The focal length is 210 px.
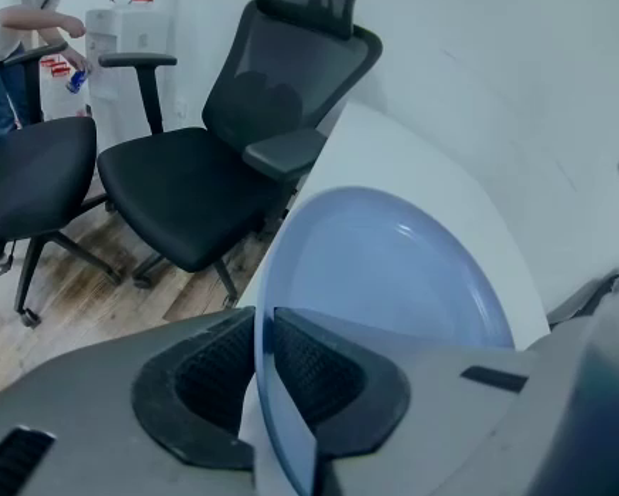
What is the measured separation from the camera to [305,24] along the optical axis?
44.8 centimetres

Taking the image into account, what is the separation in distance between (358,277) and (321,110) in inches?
23.70

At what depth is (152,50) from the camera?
0.518m

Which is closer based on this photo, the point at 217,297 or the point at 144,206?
the point at 144,206

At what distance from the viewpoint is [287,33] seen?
47.9 centimetres

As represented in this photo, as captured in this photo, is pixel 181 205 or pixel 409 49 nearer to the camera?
pixel 181 205

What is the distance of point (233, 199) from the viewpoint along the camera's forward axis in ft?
1.856

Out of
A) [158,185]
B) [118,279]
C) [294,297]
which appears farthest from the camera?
[118,279]

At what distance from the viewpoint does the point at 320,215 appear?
0.162m

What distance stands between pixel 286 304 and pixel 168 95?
1.222 meters

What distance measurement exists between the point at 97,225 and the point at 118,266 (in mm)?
259

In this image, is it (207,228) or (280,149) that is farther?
(207,228)

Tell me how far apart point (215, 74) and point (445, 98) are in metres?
0.952

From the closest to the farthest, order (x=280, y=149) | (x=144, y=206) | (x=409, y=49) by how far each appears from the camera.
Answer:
(x=280, y=149) → (x=144, y=206) → (x=409, y=49)

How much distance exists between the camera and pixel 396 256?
198 mm

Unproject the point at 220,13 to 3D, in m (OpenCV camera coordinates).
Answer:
(-0.305, -0.924, 0.491)

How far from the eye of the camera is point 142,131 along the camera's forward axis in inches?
29.86

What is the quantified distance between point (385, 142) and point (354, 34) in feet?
1.243

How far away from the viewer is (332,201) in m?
0.166

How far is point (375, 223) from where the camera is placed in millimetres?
199

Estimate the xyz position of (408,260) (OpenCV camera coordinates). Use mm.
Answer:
(92, 14, 201)

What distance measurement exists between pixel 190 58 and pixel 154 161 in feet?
2.048

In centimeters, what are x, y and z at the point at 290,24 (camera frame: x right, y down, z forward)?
(-2.2, -70.0, 46.3)
